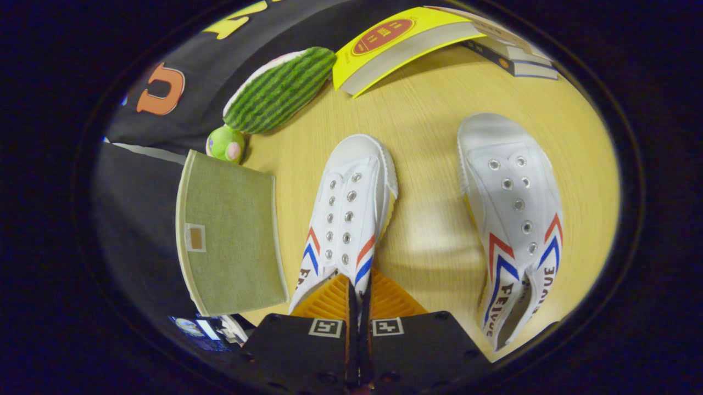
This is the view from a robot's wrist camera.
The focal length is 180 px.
Looking through the camera, the wooden table at x=423, y=120 is about 18.0 cm away.
The olive-green fabric storage box at x=230, y=236 has a depth from the camera of 19.6 cm.
Out of the watermelon-striped plush at x=280, y=90 and the small green toy at x=225, y=144, the one further from the camera is the small green toy.
